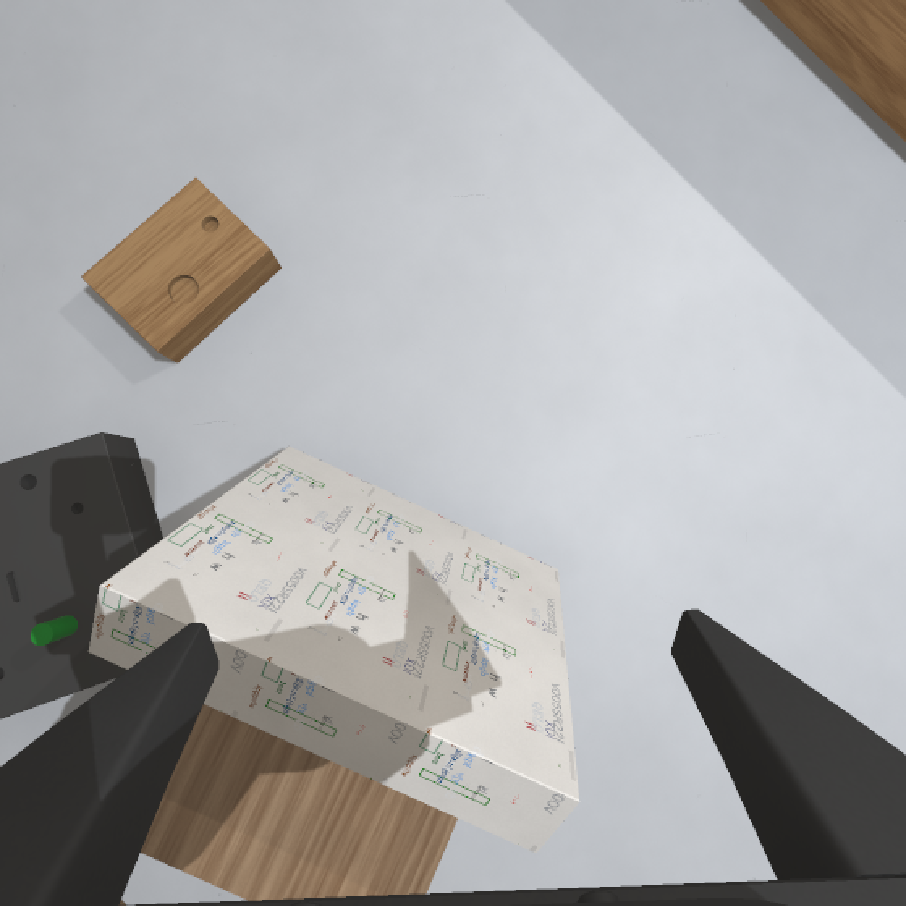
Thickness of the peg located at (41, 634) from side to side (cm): 1 cm
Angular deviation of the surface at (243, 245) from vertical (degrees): 90°
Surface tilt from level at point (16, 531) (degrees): 0°
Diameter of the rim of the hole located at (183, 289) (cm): 2 cm
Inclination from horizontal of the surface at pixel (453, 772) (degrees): 29°
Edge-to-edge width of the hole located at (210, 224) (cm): 1 cm
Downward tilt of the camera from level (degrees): 83°
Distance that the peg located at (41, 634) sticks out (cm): 2 cm
